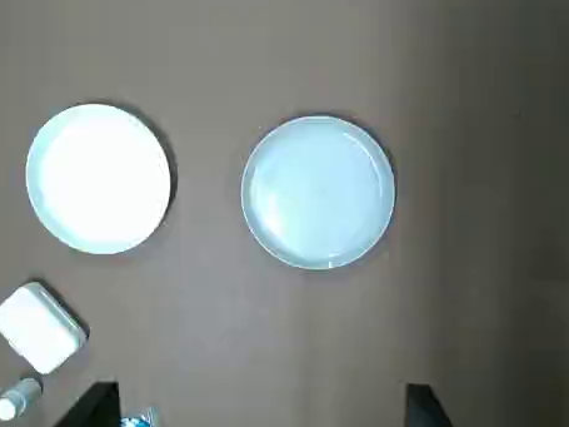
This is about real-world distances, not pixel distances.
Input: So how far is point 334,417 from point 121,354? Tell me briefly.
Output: ~11.8 inches
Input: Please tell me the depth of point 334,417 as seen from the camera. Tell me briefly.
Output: About 25.1 inches from the camera.
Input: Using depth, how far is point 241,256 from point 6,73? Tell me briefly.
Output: Just about 14.6 inches.
